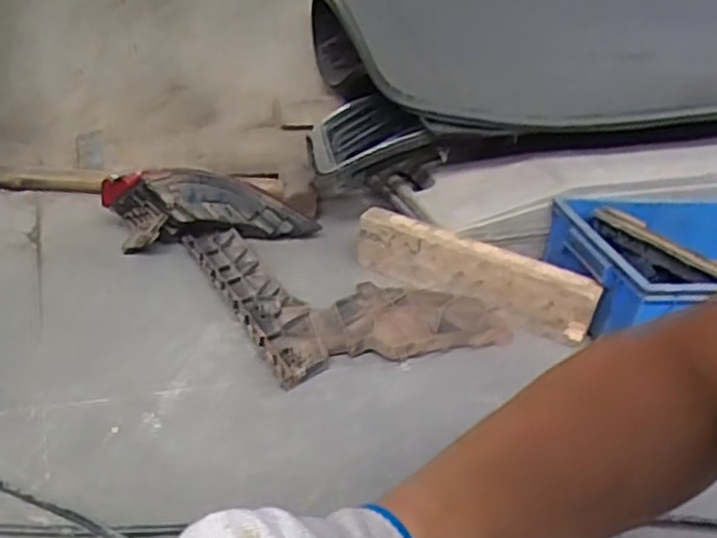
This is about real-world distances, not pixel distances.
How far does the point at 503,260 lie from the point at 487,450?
0.732 m

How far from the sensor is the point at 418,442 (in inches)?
33.00

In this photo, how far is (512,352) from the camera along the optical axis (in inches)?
40.82

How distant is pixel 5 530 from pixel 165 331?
1.162 feet

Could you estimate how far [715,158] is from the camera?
4.125 feet

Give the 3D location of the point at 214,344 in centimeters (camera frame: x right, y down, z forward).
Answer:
(-19.5, 10.2, 95.4)

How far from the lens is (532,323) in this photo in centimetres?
107.5

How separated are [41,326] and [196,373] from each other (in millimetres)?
226

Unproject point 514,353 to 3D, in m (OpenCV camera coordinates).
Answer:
(0.213, 0.118, 1.037)

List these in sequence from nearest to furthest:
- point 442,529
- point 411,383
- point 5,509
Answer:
point 442,529, point 5,509, point 411,383

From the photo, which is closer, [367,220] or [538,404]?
[538,404]

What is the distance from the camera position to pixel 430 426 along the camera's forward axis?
0.870 m

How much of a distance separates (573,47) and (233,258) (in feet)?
2.161

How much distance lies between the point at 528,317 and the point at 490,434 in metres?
0.718

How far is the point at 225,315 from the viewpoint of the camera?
1006mm

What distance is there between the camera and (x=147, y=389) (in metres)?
0.856

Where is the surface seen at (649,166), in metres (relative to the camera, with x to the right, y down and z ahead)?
(0.460, -0.163, 1.233)

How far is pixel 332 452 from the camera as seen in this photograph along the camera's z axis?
80.5 centimetres

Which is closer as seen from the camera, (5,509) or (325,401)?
(5,509)

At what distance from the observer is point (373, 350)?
0.970 metres

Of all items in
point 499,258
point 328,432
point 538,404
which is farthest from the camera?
point 499,258

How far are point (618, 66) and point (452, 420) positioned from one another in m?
0.709
